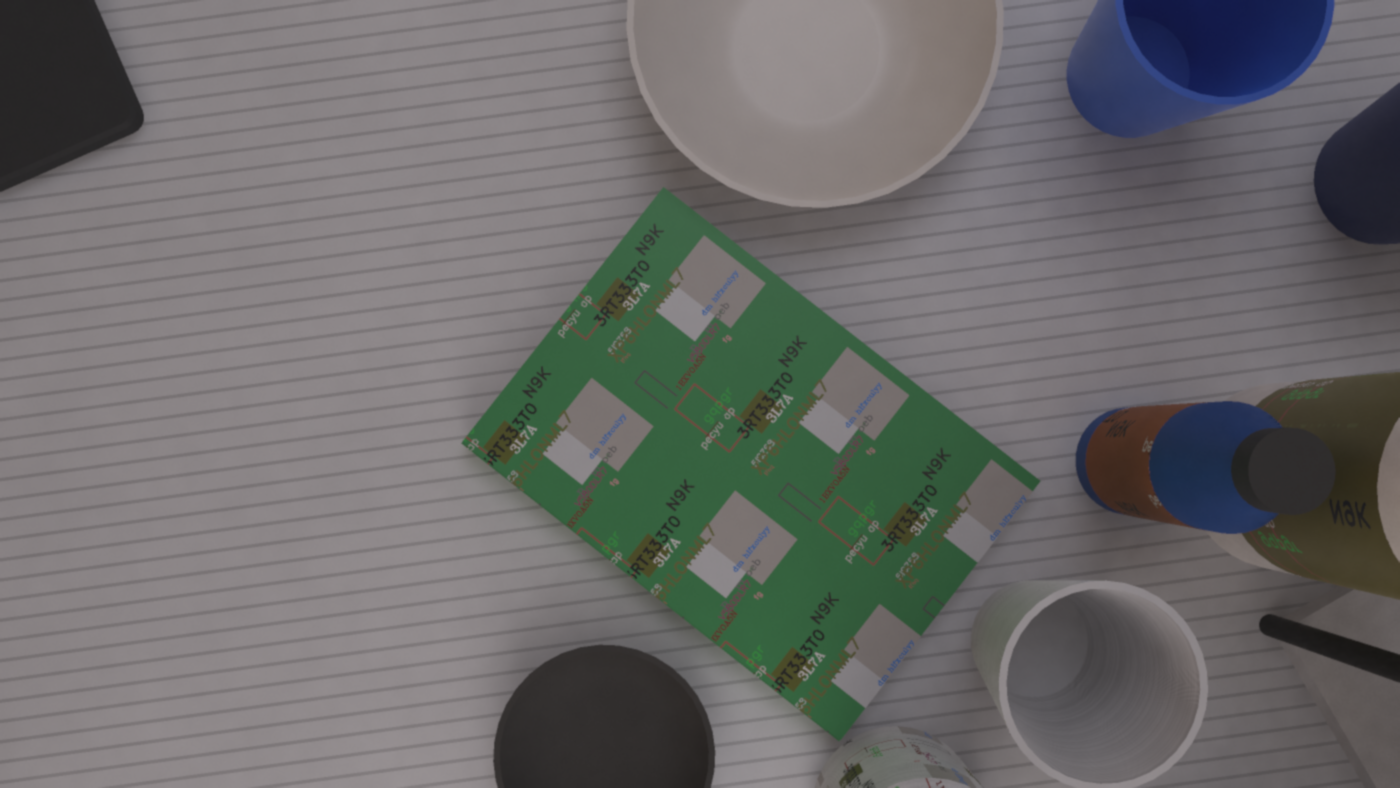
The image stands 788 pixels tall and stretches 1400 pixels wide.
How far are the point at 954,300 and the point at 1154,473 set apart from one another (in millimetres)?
136

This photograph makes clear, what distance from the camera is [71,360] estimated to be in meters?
0.552

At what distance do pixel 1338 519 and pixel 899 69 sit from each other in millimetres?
275

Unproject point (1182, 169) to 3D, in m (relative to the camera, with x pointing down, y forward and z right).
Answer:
(-0.107, 0.556, 0.231)

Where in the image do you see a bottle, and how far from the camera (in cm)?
[1202, 465], 42.8 cm

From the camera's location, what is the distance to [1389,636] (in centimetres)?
53.5

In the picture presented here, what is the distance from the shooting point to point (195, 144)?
556mm

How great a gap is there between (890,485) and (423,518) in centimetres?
22.0

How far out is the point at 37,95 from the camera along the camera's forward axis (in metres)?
0.544

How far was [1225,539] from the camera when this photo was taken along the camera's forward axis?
1.750 feet

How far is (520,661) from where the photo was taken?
54.8 centimetres

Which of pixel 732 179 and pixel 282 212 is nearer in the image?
pixel 732 179

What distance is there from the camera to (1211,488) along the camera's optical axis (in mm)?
426

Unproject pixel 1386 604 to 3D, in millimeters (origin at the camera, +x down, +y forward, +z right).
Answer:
(97, 535, 316)

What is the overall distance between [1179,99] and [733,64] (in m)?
0.201

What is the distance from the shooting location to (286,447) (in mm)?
551
